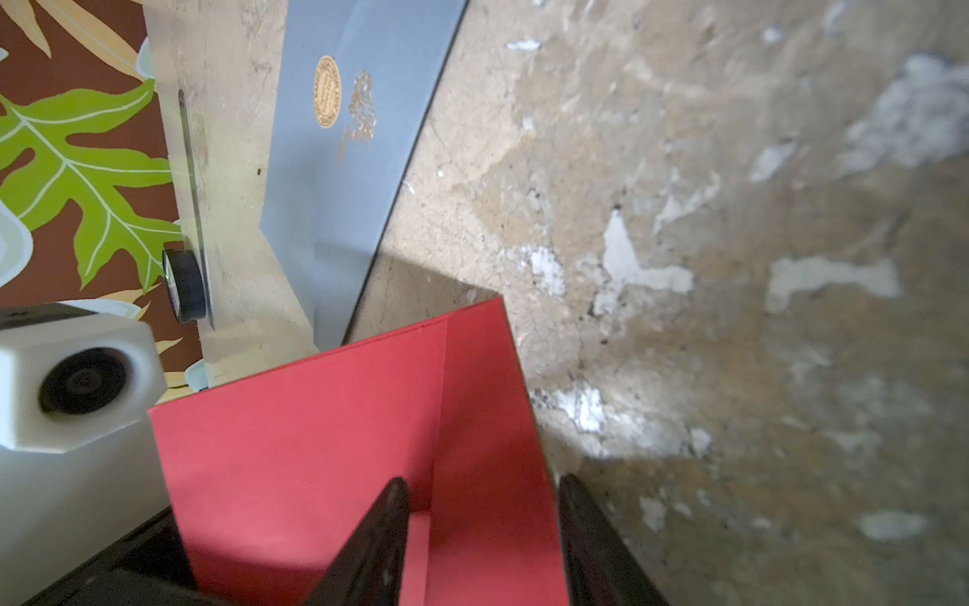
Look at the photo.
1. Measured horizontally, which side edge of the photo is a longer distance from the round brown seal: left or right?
Right.
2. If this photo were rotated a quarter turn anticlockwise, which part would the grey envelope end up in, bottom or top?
Bottom.
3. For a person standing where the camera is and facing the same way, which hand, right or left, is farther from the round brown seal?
Right.
